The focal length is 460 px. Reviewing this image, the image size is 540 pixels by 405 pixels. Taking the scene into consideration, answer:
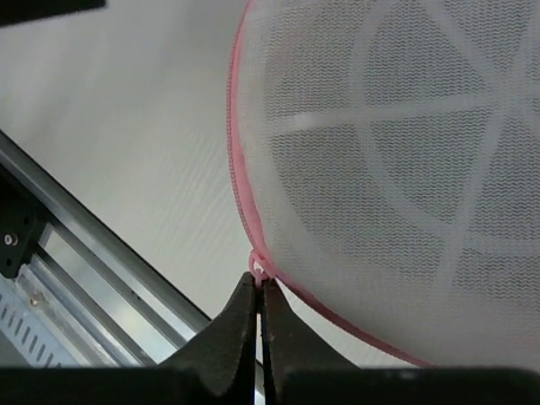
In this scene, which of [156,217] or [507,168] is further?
[156,217]

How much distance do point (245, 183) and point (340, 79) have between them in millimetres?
38

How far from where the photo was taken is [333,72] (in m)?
0.124

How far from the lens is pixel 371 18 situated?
0.401 ft

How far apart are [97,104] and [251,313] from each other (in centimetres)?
28.2

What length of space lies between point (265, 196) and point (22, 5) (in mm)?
135

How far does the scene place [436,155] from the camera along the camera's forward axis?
0.116 metres

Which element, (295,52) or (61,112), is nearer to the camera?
(295,52)

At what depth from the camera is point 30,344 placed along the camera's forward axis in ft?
1.194

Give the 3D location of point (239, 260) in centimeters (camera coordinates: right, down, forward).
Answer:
(-1.8, 3.5, 28.1)

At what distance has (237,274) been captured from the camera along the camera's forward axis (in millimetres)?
282

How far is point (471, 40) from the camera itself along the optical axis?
0.115m

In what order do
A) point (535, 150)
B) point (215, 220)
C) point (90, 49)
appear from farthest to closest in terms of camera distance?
point (90, 49) → point (215, 220) → point (535, 150)

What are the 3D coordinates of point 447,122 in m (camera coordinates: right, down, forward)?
(0.044, -0.020, 0.116)

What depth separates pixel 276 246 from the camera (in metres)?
0.128

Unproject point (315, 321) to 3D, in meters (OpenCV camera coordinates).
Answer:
(0.026, 0.068, 0.259)

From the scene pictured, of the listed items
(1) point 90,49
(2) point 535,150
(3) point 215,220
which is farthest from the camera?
(1) point 90,49

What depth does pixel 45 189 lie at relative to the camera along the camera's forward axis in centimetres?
36.3

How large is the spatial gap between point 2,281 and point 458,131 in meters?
0.389

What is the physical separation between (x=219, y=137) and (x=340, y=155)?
17.8cm

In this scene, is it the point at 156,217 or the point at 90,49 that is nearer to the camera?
the point at 156,217

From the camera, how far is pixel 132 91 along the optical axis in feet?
1.070

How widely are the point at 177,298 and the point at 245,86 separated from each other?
0.671 ft
